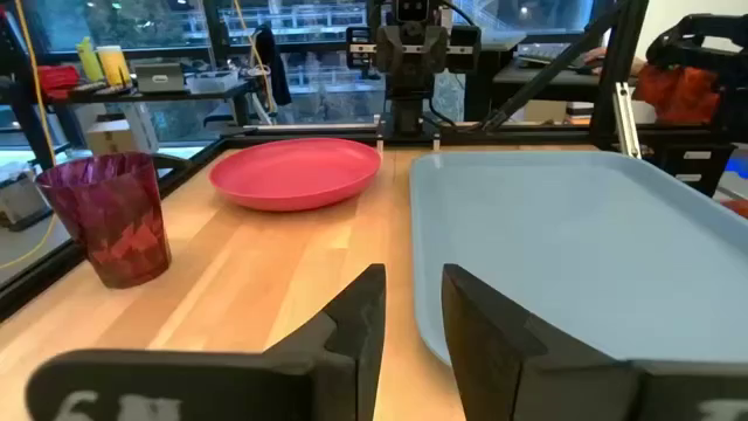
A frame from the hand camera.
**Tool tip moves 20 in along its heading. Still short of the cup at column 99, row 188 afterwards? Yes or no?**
No.

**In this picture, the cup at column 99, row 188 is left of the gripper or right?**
It's left for the cup at column 99, row 188.

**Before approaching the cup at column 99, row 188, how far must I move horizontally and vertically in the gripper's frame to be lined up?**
Move the gripper 9.8 in left and 1.3 in down.

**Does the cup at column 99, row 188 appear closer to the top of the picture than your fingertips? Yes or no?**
Yes.

